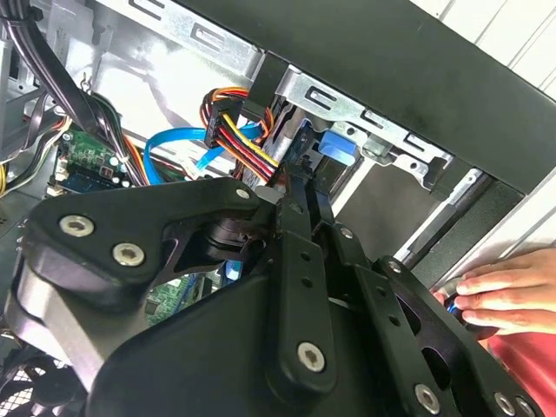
Compute the norm of the vector from the spot at pixel (x=512, y=232) to the spot at pixel (x=404, y=78). Report lengths in cm.
35.2
Compute the norm of the vector from the spot at pixel (x=321, y=346) to the spot at pixel (x=76, y=295). Report lengths in cm.
5.0
Compute the norm of the vector from the spot at pixel (x=395, y=396) to the spot at pixel (x=473, y=321). Report lengths in cm.
39.1
I want the one farther from the camera, the spot at pixel (x=473, y=321) or the spot at pixel (x=518, y=393).
spot at pixel (x=473, y=321)
Which is the more distant of the spot at pixel (x=512, y=232) and the spot at pixel (x=76, y=295)?
spot at pixel (x=512, y=232)
